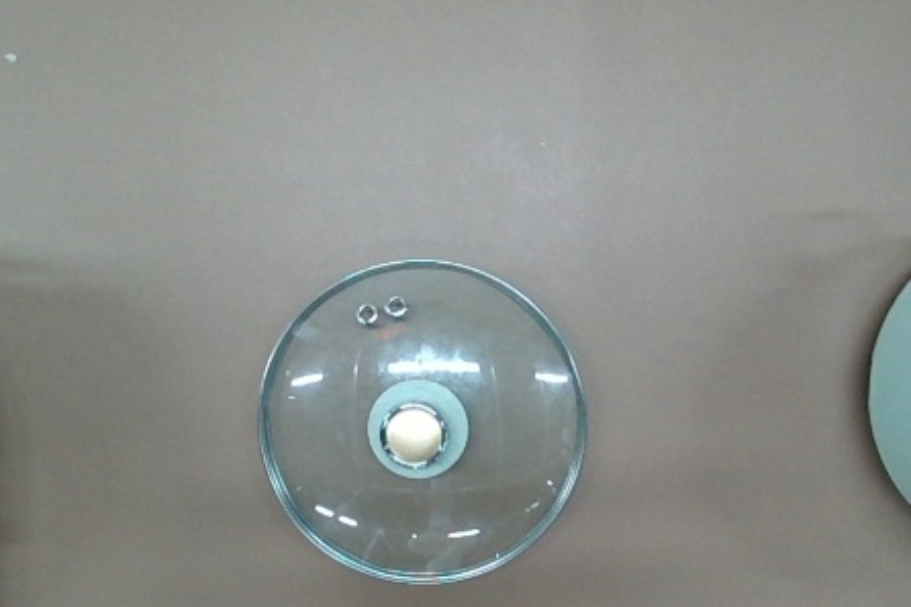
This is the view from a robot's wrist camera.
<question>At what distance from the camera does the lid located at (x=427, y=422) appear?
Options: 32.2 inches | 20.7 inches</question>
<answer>20.7 inches</answer>
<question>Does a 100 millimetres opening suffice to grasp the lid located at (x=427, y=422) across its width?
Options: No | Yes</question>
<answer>No</answer>
